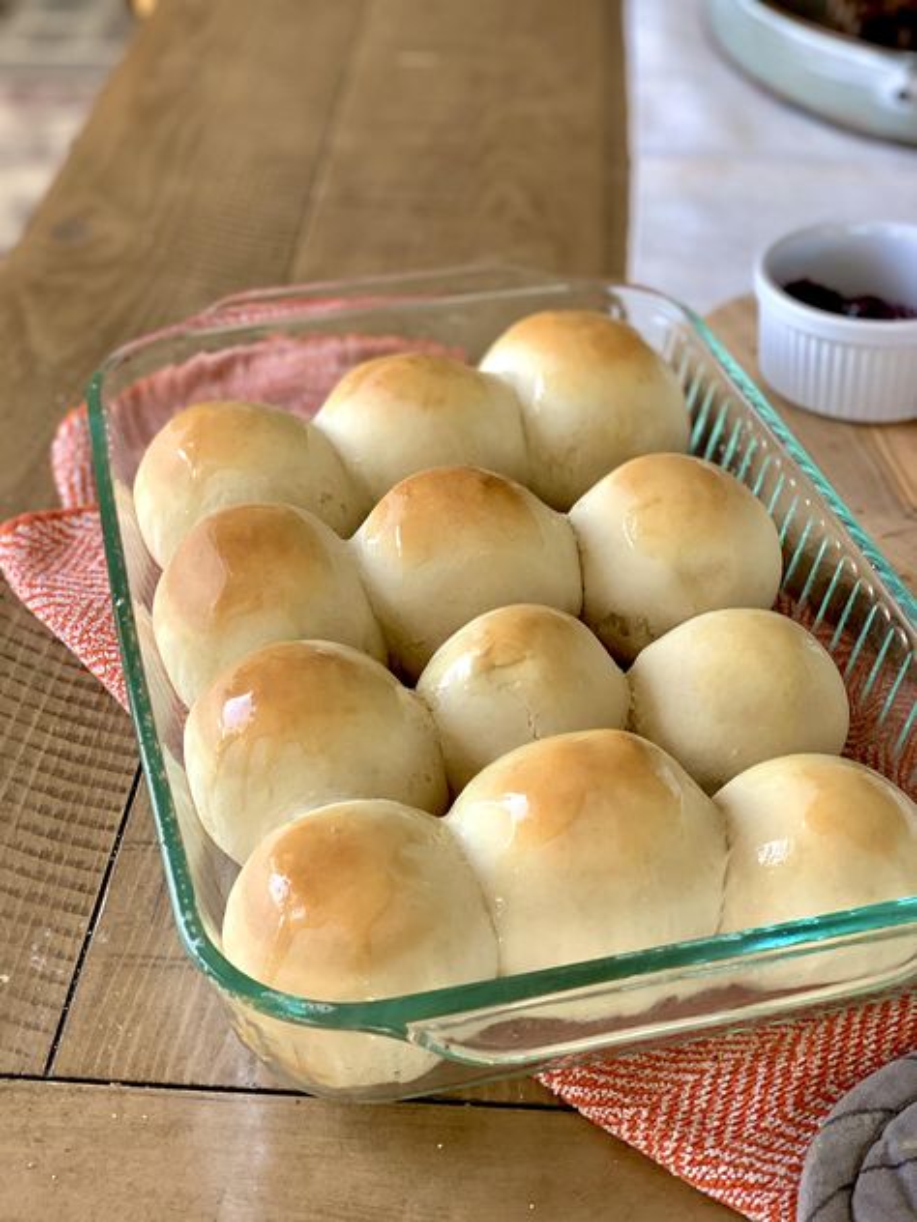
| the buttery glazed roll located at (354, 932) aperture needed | 68 millimeters |
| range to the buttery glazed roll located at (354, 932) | 574 millimeters |
